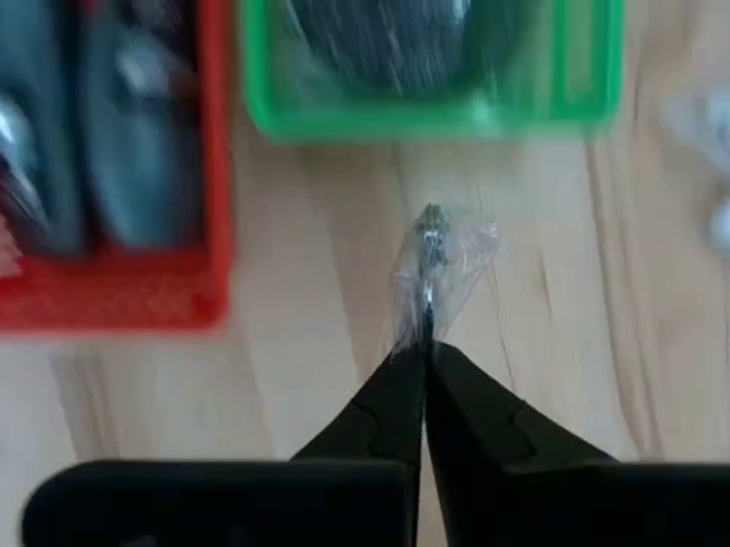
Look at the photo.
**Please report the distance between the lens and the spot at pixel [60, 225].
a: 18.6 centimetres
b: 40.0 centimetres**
a

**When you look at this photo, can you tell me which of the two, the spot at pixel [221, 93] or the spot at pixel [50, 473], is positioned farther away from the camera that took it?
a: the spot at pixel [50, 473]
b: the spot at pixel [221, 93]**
a

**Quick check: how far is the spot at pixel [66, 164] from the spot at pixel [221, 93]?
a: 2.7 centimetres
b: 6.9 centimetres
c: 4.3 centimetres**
b

